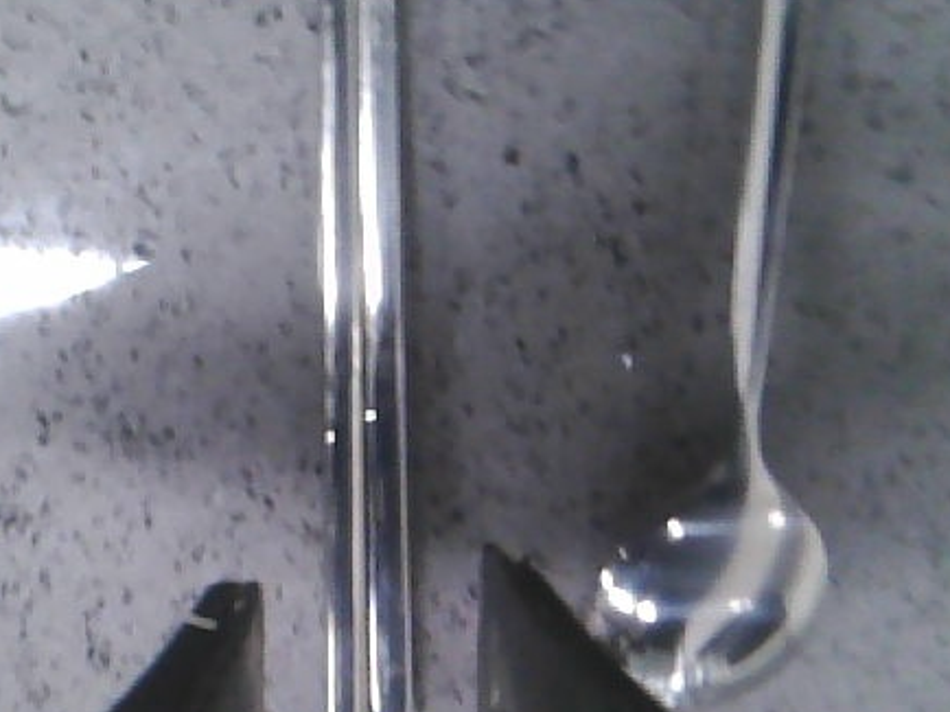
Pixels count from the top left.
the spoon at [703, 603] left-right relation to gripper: Right
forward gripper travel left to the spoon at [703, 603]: 2.1 inches
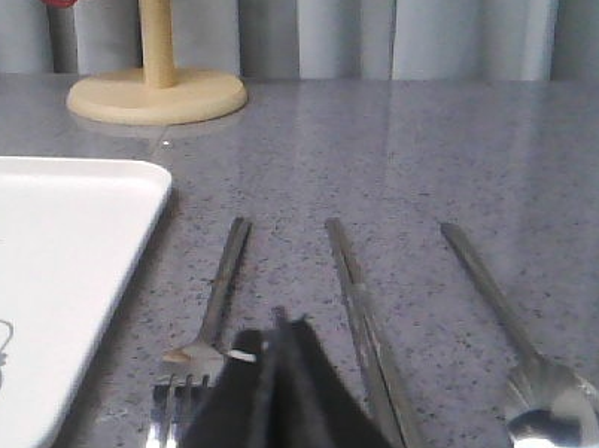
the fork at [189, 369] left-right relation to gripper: Left
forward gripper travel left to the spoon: 4.1 inches
